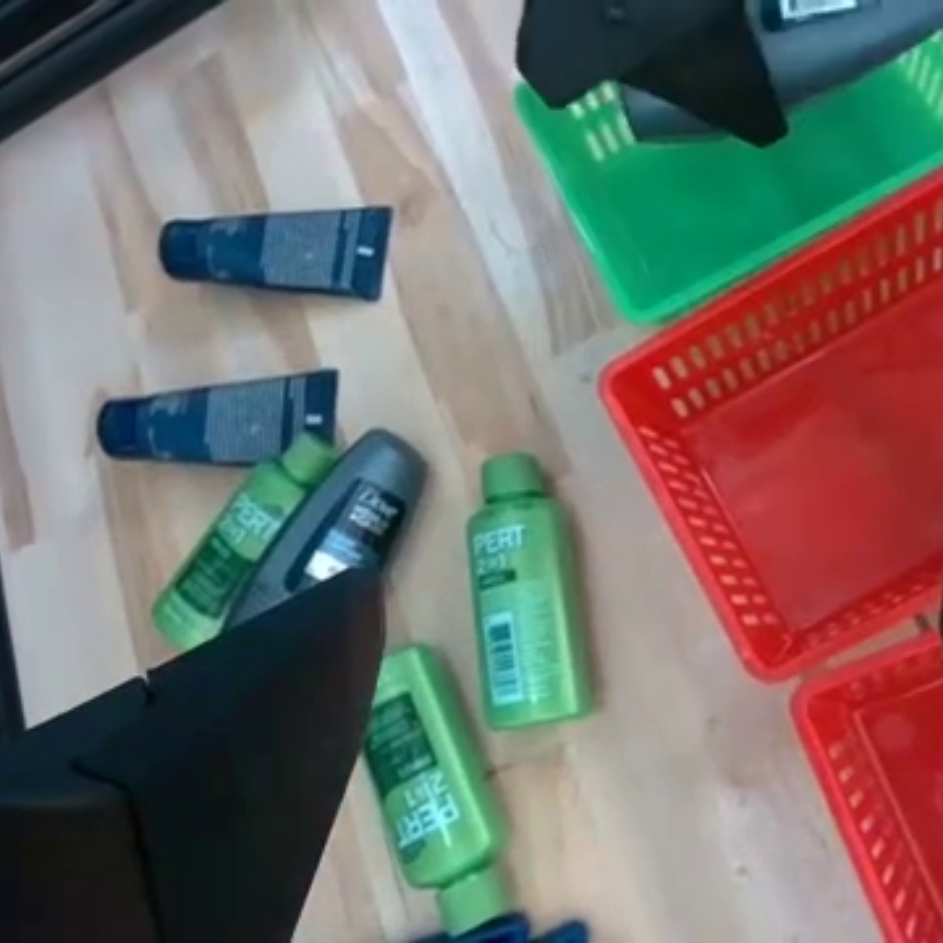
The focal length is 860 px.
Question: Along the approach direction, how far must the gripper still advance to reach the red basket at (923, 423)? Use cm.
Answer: 19.4 cm

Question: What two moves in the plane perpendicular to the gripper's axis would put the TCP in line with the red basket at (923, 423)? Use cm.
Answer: right: 10.3 cm, then down: 3.6 cm

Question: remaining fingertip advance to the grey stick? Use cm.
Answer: 19.8 cm

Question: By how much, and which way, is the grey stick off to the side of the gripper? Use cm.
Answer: left: 10.8 cm

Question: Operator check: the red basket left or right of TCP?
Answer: right

